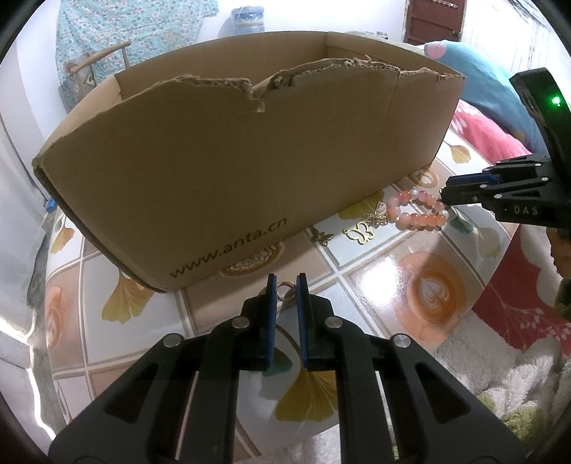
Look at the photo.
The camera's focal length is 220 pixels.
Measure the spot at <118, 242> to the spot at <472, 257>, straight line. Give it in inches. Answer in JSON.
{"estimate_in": 9.2}
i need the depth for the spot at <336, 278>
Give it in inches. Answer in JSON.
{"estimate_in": 5.2}
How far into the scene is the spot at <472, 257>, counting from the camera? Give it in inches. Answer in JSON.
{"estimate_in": 5.3}
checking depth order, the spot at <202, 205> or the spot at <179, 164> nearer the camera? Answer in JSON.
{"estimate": "spot at <179, 164>"}
